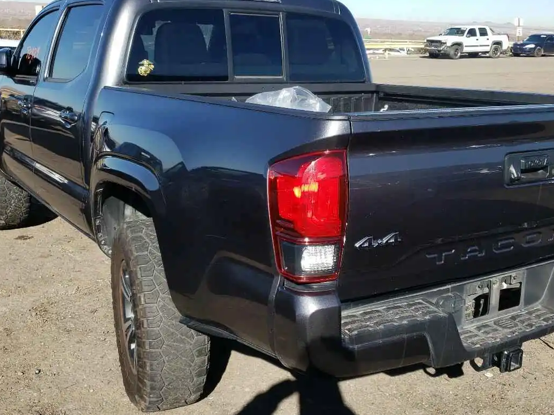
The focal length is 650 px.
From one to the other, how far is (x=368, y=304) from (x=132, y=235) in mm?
1333

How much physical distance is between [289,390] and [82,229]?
1.69m

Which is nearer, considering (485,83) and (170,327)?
(170,327)

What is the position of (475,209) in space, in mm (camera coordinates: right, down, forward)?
(777, 8, 2516)

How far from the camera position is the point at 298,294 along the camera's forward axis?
224 centimetres

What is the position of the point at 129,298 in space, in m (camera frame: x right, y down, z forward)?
(-0.75, 0.46, 3.34)

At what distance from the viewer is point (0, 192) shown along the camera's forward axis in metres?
6.01

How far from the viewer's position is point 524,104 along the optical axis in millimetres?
3429

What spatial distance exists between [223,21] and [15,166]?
7.49 feet

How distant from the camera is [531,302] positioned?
2911mm

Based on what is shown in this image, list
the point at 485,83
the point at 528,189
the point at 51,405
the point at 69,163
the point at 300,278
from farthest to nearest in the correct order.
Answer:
the point at 485,83
the point at 69,163
the point at 51,405
the point at 528,189
the point at 300,278

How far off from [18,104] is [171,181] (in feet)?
8.89

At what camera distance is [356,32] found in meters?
4.95

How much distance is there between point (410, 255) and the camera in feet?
7.92

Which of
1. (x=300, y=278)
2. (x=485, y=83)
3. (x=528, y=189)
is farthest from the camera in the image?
(x=485, y=83)

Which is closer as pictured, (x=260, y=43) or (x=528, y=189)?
(x=528, y=189)

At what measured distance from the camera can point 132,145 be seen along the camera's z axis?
3138mm

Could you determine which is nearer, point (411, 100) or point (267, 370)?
point (267, 370)

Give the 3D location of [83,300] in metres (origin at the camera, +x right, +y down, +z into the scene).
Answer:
(-1.37, 0.66, 4.69)

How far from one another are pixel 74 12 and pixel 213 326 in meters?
2.67

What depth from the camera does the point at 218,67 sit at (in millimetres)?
4101

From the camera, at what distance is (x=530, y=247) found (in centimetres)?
279

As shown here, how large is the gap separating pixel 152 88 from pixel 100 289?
5.81 ft
